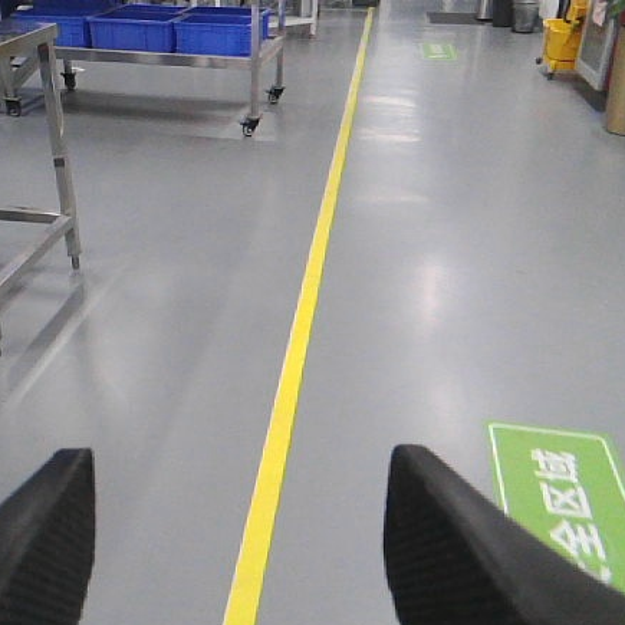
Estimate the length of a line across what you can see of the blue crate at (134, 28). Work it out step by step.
Actual size ≈ 47.9 cm
Endpoints: (89, 26), (172, 31)
Size in pixels = √((172 - 89)² + (31 - 26)²) = 83 px
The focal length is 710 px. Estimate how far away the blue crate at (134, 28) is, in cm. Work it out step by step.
Depth = focal length × actual size / size in pixels = 710 × 47.9 / 83 = 409.7 cm
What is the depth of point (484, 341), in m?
2.103
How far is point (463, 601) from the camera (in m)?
0.088
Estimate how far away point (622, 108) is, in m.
3.924
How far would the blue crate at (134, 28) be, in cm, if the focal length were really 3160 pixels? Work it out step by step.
Depth = focal length × actual size / size in pixels = 3160 × 47.9 / 83 = 1823.7 cm
